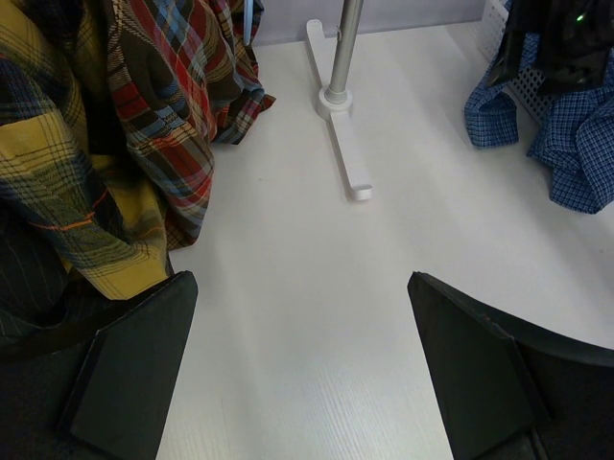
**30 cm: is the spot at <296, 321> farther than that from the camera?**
Yes.

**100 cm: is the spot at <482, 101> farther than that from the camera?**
No.

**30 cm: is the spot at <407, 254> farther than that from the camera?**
Yes.

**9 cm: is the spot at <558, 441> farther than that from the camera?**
No.

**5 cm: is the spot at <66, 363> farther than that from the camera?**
Yes.

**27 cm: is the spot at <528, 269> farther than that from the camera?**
Yes.

